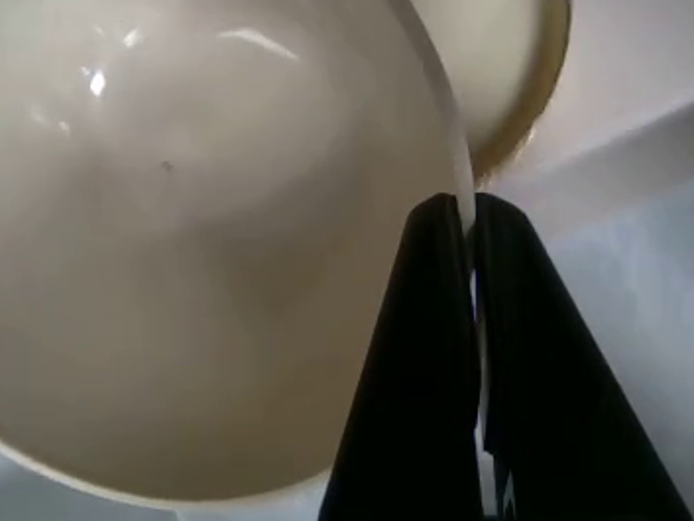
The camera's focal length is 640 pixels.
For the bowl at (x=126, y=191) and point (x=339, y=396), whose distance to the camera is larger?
bowl at (x=126, y=191)

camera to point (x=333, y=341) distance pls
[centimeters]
18.7

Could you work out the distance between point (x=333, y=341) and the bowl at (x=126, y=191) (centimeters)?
8.5

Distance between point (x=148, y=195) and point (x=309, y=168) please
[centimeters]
5.6

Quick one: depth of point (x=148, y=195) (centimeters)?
21.4

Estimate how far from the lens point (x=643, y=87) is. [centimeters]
24.4

